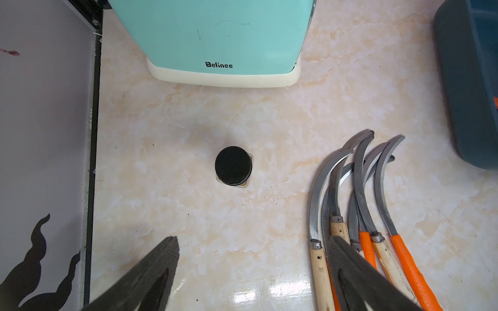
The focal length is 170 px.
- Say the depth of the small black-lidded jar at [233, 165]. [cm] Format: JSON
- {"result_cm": 19.8}
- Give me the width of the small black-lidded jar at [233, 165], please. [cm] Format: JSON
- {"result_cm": 4.3}
